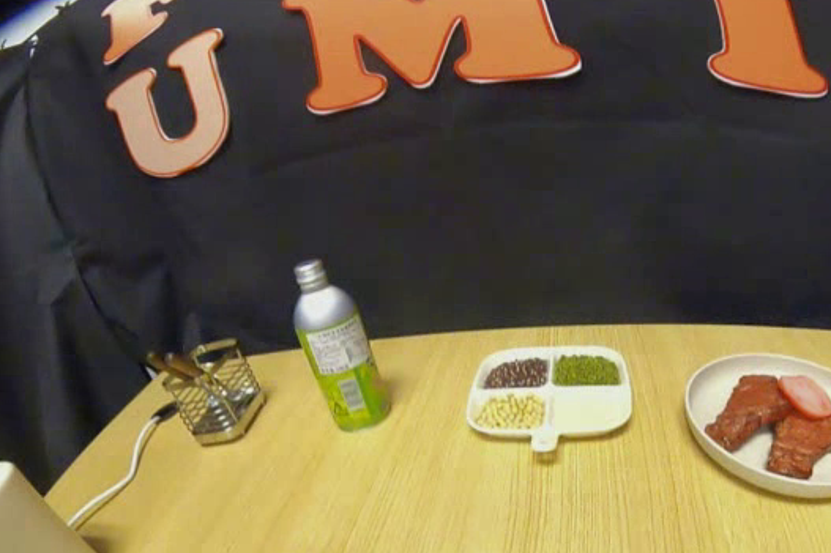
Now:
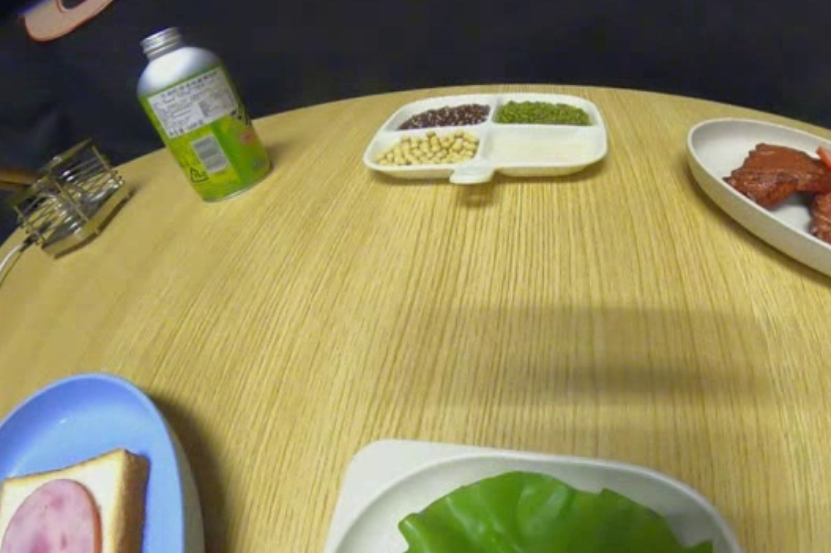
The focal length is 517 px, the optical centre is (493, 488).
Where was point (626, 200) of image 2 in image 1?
[644, 453]
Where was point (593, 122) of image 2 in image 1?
[622, 379]
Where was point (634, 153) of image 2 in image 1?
[651, 405]
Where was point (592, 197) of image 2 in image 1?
[622, 452]
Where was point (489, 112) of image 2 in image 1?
[549, 369]
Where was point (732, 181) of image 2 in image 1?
[714, 430]
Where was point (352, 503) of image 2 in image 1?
out of view
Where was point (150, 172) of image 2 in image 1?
[279, 379]
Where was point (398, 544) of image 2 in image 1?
out of view
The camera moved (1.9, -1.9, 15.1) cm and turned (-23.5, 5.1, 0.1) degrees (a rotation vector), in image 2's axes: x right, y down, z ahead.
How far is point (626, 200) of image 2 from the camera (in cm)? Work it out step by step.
In image 1: (644, 453)
Lens distortion: too large to triangulate
Depth: about 24.9 cm
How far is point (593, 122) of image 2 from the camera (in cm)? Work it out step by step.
In image 1: (622, 379)
Lens distortion: too large to triangulate
Depth: about 26.6 cm
